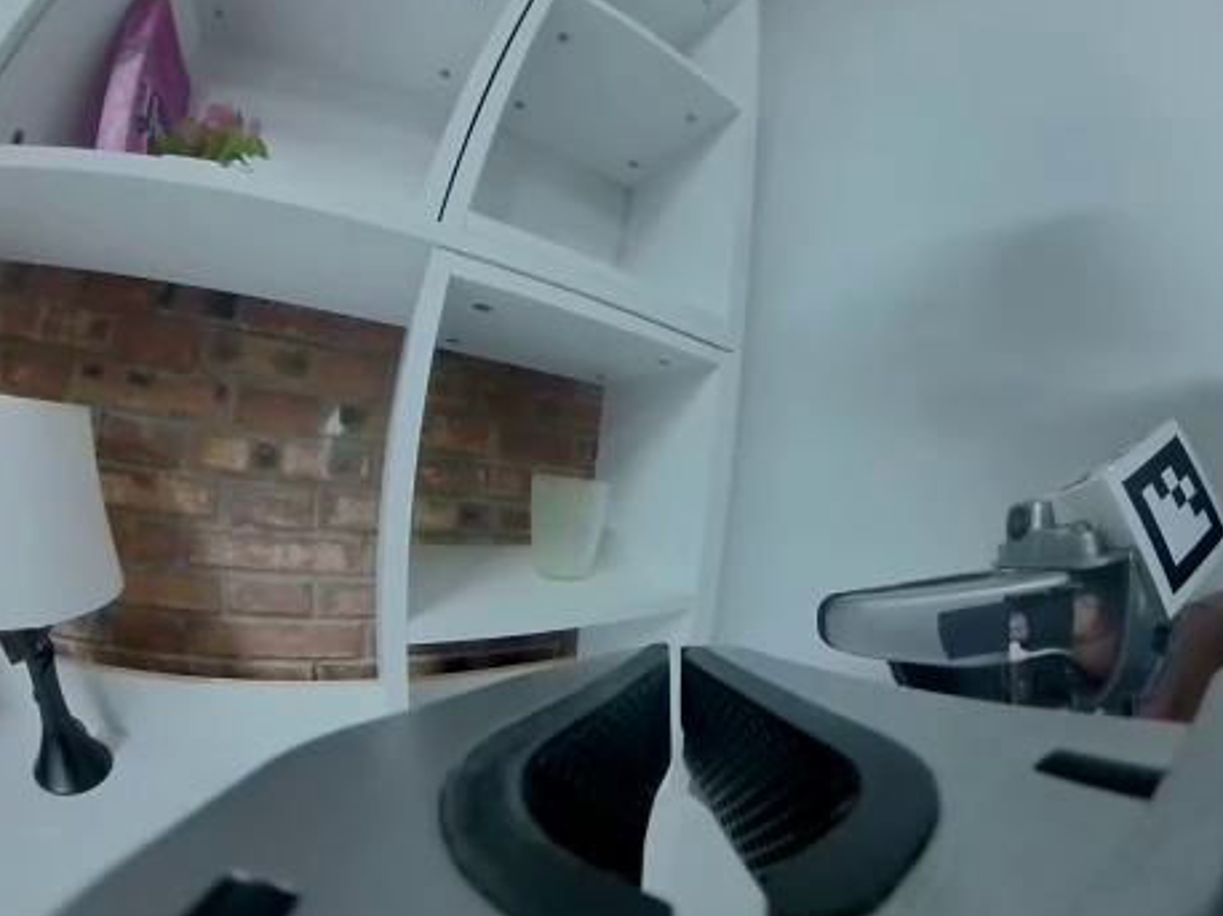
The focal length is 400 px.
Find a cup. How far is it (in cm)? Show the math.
Location: (570, 524)
Endpoints: (532, 527), (604, 527)
Size in the image = 604 - 532 = 72 px
Real size ~ 6.7 cm
Distance = focal length * real size / size in the image = 400 * 6.7 / 72 = 37.2 cm
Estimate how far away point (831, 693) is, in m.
0.070
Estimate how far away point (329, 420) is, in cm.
41.3
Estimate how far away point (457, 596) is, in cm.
28.4
